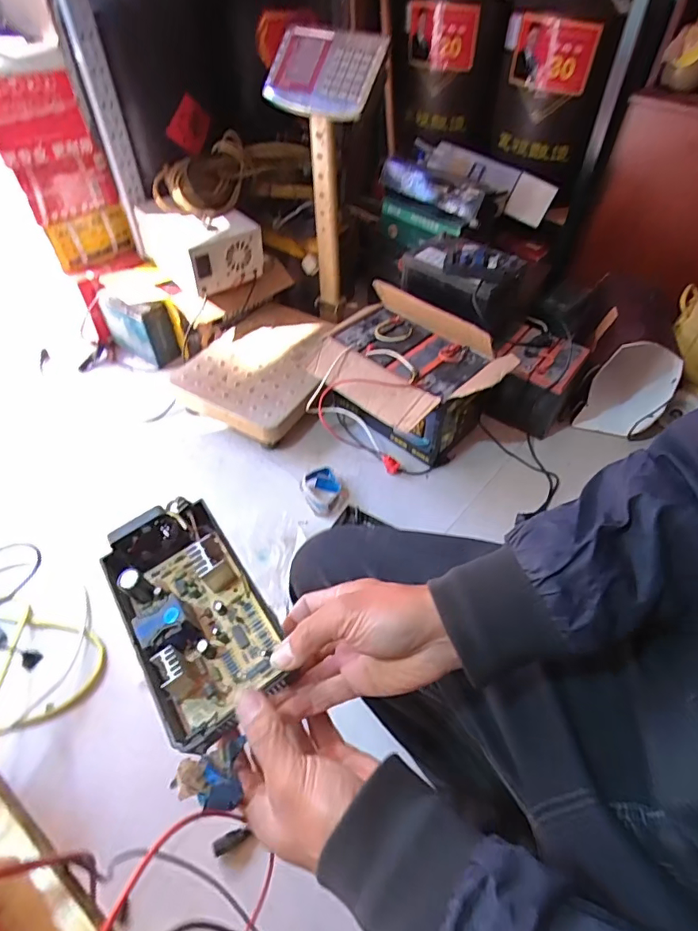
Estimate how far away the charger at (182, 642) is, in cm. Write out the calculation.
Opposite edges: (147, 510), (234, 728)
Physical size ≈ 18.6 cm
Size in the image = sqrt((234 - 147)^2 + (728 - 510)^2) = 235 px
Focal length ≈ 490 px
Depth = focal length * physical size / size in the image = 490 * 18.6 / 235 = 38.8 cm
